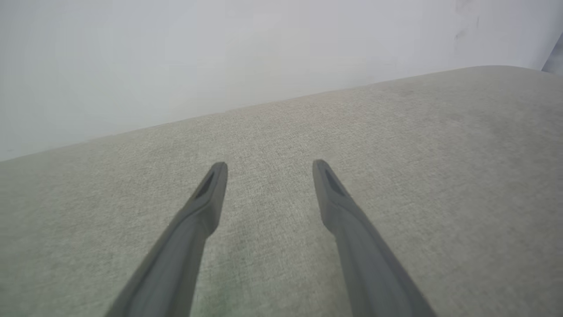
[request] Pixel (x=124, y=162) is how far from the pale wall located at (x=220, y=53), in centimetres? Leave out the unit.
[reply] 31.3
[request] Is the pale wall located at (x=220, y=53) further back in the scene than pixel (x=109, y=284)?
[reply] yes
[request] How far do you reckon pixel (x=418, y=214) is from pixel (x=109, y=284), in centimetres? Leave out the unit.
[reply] 18.1
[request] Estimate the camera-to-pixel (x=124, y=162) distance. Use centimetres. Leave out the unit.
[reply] 20.6
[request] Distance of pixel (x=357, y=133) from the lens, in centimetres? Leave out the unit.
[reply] 21.1
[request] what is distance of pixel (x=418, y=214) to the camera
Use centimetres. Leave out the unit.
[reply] 13.2
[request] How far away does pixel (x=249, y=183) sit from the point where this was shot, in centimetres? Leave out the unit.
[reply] 16.5
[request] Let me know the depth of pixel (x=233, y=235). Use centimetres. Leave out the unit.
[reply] 12.9
